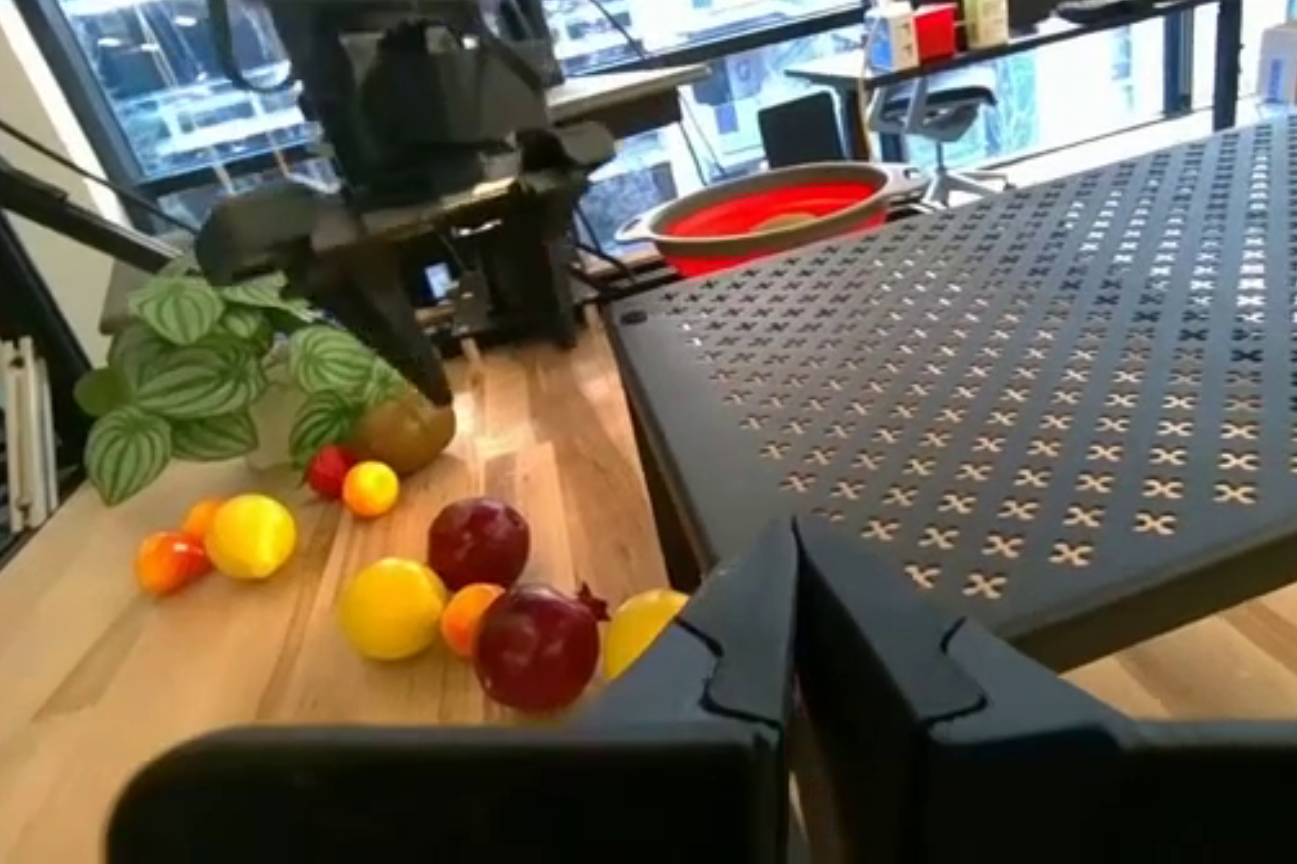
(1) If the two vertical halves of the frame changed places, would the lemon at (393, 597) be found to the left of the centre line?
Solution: No
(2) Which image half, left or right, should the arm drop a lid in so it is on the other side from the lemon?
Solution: Right
